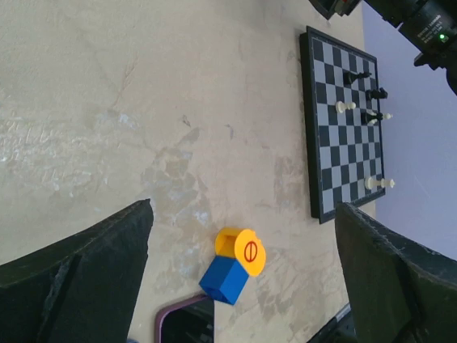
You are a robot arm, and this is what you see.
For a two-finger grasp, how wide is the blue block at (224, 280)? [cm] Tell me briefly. Looks like 4.3 cm.
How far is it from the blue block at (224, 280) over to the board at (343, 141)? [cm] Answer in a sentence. My estimate is 36.2 cm.
